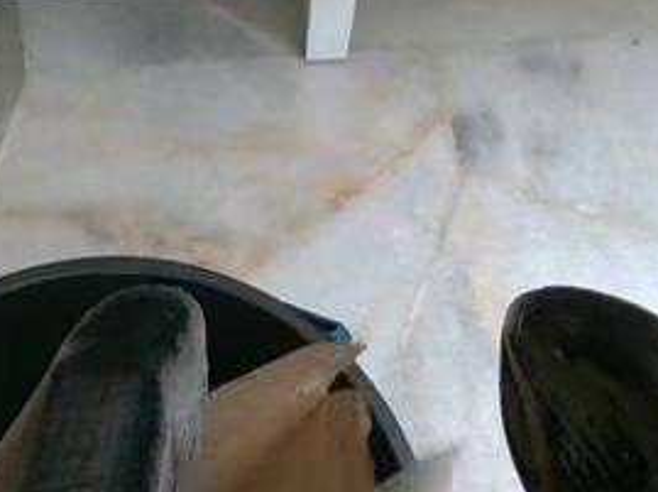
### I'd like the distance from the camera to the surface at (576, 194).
0.836 metres

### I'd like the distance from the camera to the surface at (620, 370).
0.078 metres

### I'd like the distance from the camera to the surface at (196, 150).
0.828 metres

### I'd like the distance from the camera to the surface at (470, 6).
0.903 metres

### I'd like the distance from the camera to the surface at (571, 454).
0.086 metres

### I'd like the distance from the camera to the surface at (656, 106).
0.878 metres

